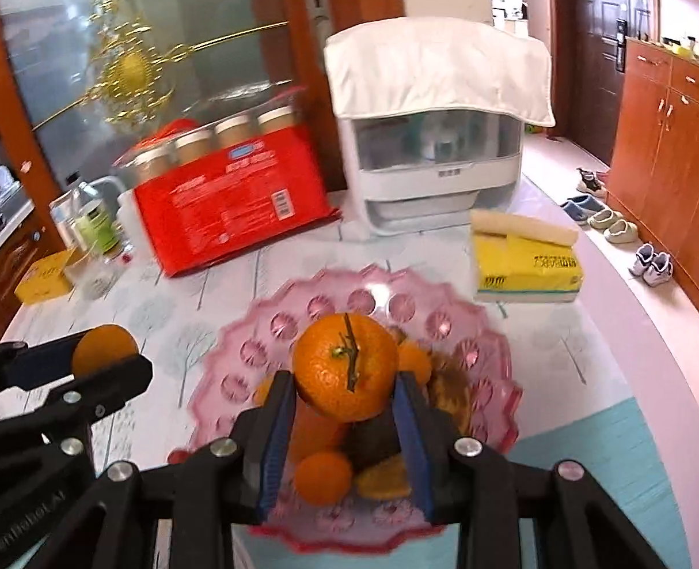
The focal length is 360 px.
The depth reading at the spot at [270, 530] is 19.1 cm.
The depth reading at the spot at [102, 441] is 31.5 cm.
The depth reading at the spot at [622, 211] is 159.2 cm.
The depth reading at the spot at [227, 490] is 6.8 cm.
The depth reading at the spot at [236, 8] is 44.8 cm.
